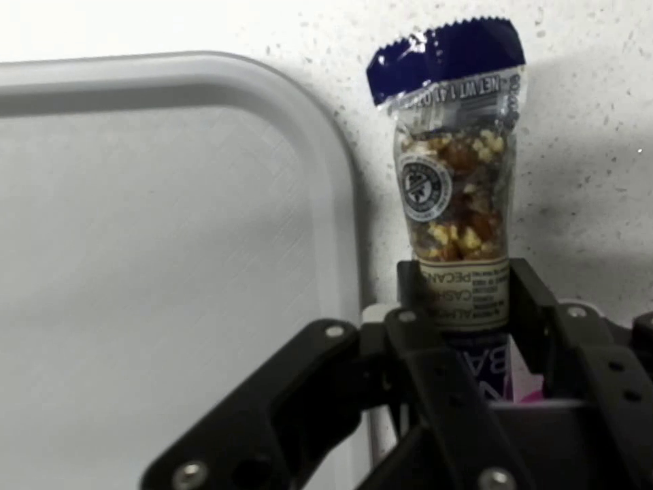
what is distance of the nut bar at (457, 184) to the camera
Use centimeters. Roughly is fine.
14 cm
Which is nearer to the camera, would you say: point (420, 25) or point (456, 245)?
point (456, 245)
Distance of point (557, 393) from the lens? Use centimeters. Roughly is fine.
12 cm
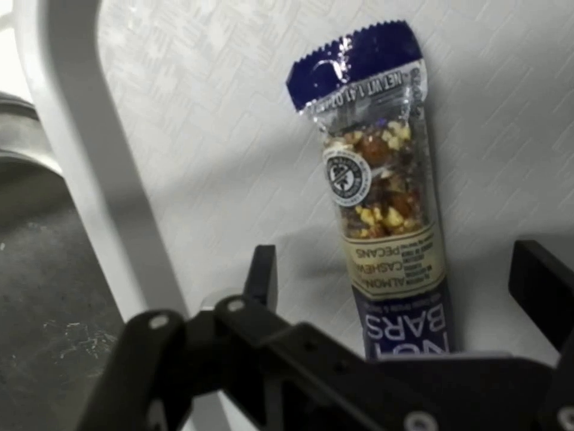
what is distance of the nut bar at (386, 192) to the camera
Use centimeters. Roughly is fine.
14 cm
Which is nearer to the camera, would you say: point (320, 344) or point (244, 269)?
point (320, 344)
Distance of point (242, 331) from the lens? Use centimeters. Roughly is fine.
10 cm
